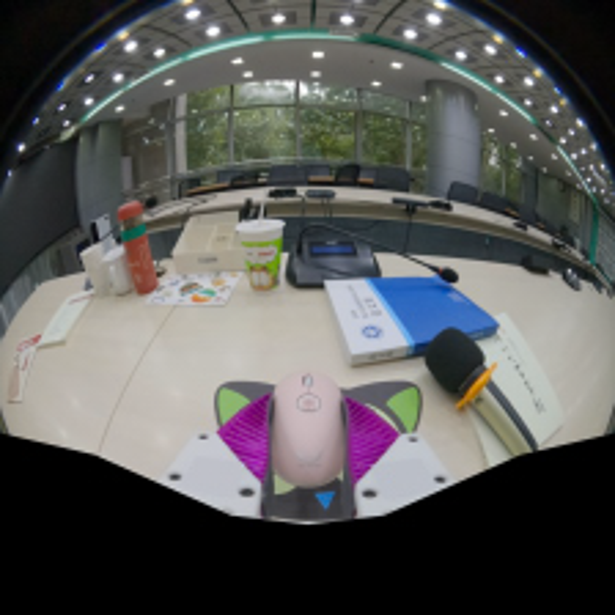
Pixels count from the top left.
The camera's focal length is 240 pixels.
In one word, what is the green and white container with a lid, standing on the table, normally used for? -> Drinking
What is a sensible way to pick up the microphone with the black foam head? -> Grip its handle, not the foam
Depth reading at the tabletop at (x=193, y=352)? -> ~13.2 inches
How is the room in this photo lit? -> Ceiling lights plus daylight from windows
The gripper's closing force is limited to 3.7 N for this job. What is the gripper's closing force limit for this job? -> The closing force limit is 3.7 N.
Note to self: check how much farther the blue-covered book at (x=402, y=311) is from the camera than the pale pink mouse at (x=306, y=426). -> ~9.9 inches
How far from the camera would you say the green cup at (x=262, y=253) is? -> ~16.5 inches
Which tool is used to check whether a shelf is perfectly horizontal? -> A spirit level
